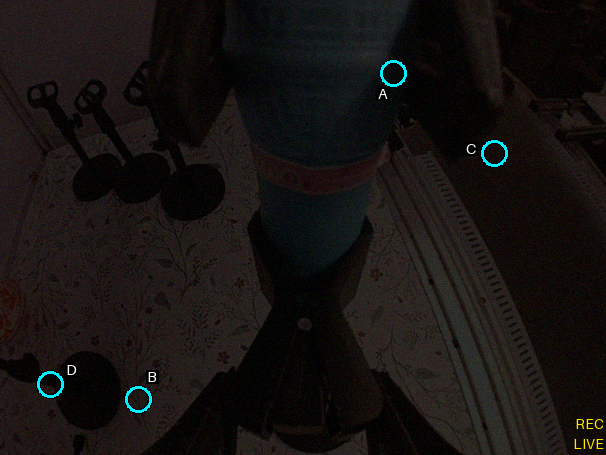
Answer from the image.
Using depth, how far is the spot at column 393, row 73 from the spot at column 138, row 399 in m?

0.446 meters

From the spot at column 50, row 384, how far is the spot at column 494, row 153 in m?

0.804 meters

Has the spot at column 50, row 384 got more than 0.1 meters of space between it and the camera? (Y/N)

Y

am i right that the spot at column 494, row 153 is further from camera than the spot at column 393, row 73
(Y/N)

Y

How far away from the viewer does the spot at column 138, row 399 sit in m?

0.339 meters

